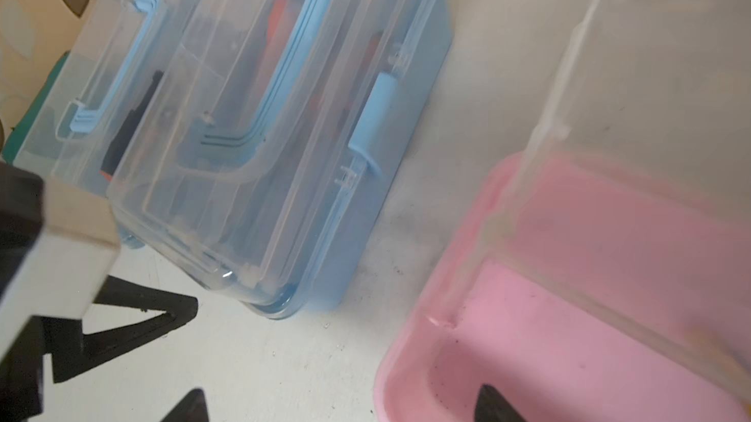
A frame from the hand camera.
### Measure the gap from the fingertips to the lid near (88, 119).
approx 0.299 meters

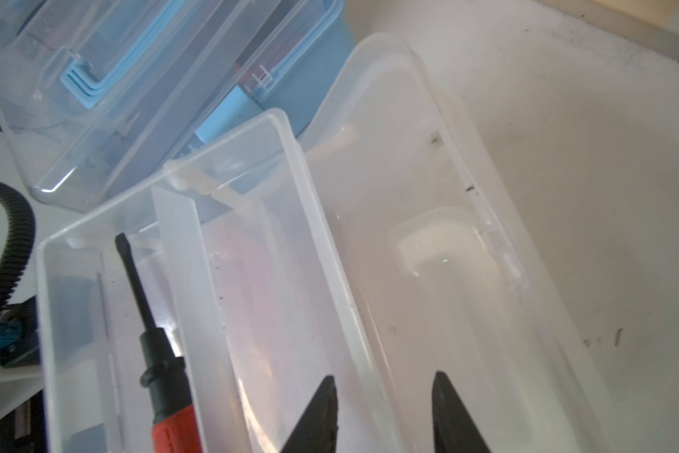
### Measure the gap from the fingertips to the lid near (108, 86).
approx 0.238 meters

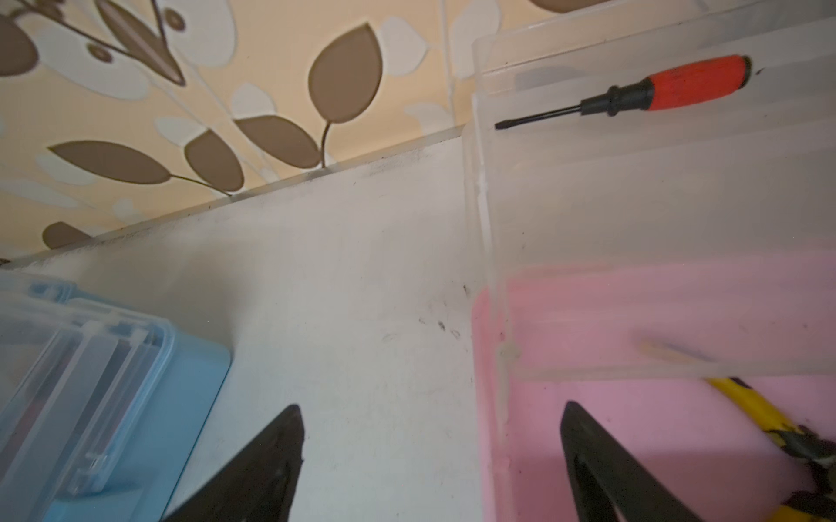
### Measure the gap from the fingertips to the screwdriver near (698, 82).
approx 0.237 meters

